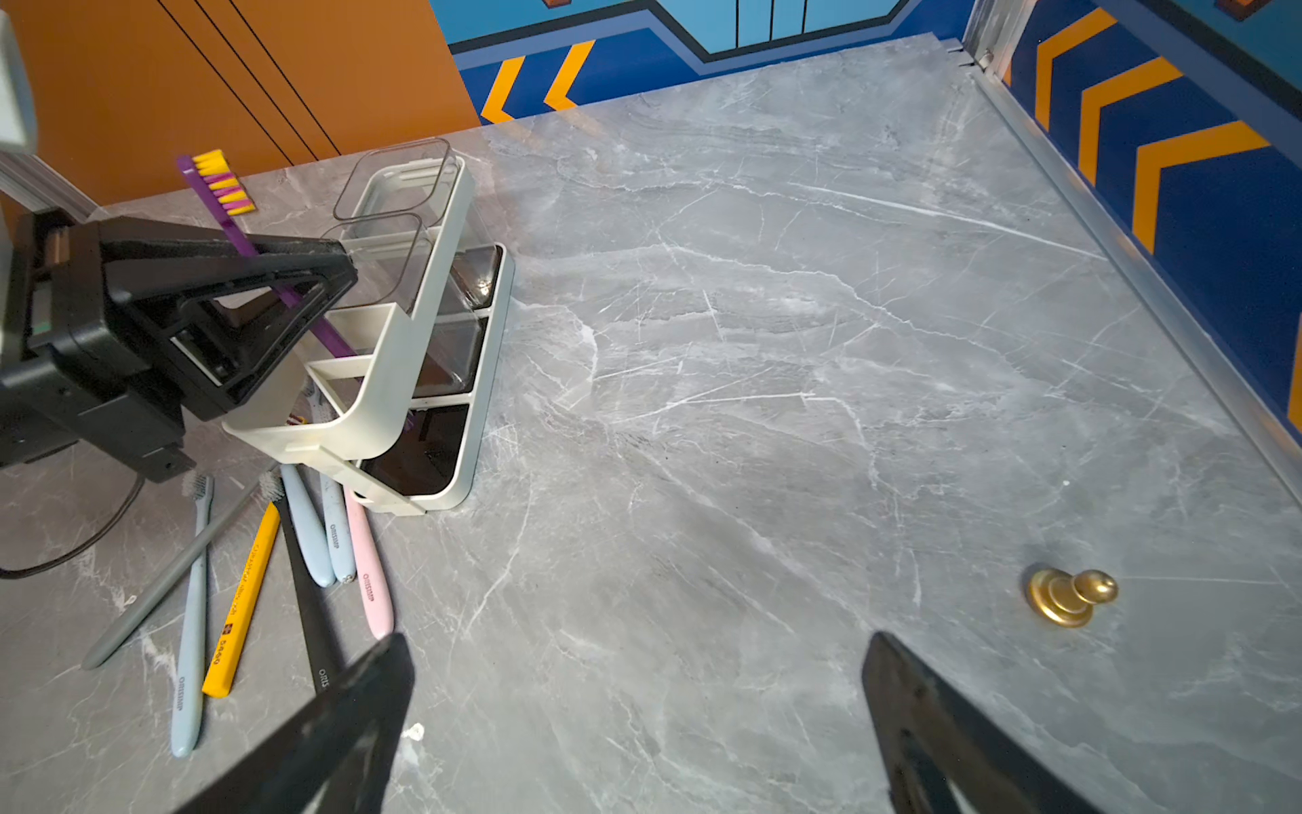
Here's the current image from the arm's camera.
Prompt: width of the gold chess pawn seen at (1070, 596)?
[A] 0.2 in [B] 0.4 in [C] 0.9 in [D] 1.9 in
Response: C

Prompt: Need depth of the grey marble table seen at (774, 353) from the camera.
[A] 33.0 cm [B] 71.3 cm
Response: A

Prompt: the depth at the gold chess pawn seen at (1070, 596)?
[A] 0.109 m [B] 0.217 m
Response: B

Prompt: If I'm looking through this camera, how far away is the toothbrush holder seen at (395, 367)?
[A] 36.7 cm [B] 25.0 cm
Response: B

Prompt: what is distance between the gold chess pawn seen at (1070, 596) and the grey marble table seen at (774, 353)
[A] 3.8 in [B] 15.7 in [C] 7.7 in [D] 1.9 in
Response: C

